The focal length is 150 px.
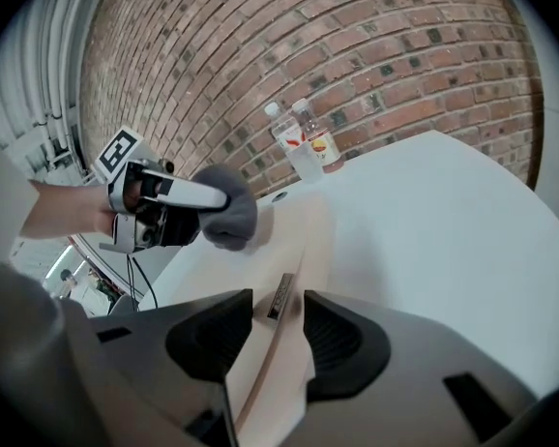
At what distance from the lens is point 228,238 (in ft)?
0.506

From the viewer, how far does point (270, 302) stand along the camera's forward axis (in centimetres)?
10.5

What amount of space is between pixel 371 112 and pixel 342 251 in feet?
1.223

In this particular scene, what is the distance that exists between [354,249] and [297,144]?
27.1 cm

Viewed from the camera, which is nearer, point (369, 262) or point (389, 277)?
point (389, 277)

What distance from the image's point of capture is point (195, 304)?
0.224 feet

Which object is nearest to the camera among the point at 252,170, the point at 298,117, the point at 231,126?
the point at 298,117

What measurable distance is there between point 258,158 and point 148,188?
0.400m

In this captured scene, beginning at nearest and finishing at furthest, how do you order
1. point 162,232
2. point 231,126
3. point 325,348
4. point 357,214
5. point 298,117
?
point 325,348
point 162,232
point 357,214
point 298,117
point 231,126

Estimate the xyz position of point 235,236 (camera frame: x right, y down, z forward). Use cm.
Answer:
(-4.8, 1.4, 15.5)

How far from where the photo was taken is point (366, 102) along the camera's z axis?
273mm

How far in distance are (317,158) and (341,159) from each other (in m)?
0.070

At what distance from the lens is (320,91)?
29.1cm

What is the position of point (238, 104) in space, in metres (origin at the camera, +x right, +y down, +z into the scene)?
(-0.126, -0.368, 0.362)

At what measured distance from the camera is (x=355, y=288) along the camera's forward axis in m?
0.141

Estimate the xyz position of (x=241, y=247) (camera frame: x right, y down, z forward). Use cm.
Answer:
(-4.2, 2.6, 15.8)

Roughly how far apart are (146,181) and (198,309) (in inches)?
6.22

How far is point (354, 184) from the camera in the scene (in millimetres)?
276

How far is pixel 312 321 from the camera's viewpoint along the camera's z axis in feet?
0.280

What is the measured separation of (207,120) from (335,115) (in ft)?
1.391

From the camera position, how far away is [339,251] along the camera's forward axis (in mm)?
189

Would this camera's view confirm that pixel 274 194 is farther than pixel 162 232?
Yes

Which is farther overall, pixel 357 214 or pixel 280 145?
pixel 280 145
